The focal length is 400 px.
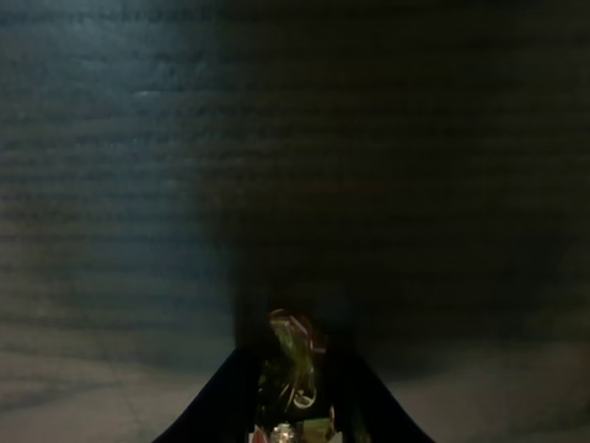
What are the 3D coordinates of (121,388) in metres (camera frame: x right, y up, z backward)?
(-0.044, -0.042, -0.101)

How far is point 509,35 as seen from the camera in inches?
2.24

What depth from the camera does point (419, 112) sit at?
2.45 inches

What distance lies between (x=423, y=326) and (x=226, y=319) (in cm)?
4.3

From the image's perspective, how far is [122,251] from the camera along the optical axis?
78mm

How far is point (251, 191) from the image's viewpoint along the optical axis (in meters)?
0.070

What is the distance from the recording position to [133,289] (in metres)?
0.083

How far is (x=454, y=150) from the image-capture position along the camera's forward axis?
0.066m

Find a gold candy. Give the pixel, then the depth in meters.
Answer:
[289, 362], 0.087 meters

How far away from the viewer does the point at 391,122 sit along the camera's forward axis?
63 millimetres

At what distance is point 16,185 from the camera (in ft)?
0.231

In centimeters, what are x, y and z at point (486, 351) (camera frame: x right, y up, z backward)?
(4.5, -3.0, -9.3)

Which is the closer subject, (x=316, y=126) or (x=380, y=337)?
(x=316, y=126)

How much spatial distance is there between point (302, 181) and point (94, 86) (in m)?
0.035

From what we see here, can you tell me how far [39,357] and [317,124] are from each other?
85mm

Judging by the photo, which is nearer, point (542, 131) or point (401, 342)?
point (542, 131)

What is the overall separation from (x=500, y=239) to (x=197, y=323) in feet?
0.211

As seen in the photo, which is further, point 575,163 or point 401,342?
point 401,342
